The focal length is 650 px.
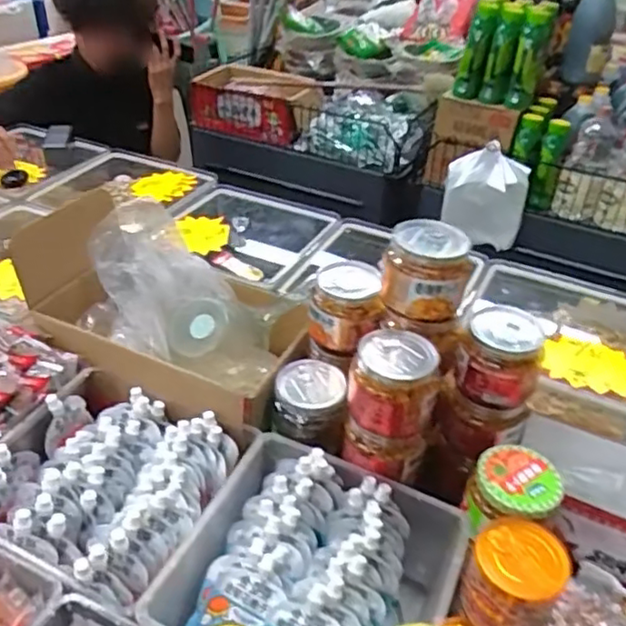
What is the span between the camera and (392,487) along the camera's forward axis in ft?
2.672

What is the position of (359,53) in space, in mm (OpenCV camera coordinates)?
(153, -860, 2145)

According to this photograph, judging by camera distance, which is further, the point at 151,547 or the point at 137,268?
the point at 137,268

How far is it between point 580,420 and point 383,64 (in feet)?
5.189

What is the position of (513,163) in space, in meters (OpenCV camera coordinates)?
(0.521, -0.389, 1.682)

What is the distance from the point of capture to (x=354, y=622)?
73.1cm

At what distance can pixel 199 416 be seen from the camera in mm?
880

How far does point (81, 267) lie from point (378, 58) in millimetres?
1486

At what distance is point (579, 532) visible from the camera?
851 millimetres

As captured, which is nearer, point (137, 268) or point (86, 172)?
point (137, 268)

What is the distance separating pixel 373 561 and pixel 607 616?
0.875 ft

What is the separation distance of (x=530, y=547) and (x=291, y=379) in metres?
0.374

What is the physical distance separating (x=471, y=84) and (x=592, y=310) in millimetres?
891

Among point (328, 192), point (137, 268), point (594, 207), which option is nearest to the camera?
point (137, 268)

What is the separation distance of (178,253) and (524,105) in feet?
3.504

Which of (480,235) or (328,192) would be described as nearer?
(480,235)

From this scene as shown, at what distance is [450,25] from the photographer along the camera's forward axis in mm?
2449

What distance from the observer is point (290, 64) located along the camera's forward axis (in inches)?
90.70

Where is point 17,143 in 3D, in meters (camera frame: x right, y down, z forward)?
(-0.640, -0.368, 1.403)

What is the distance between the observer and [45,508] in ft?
2.538

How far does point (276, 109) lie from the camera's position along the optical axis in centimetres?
195.9

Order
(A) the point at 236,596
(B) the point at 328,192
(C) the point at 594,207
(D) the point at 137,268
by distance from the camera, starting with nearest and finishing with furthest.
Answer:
(A) the point at 236,596 < (D) the point at 137,268 < (C) the point at 594,207 < (B) the point at 328,192

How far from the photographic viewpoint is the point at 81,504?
31.28 inches
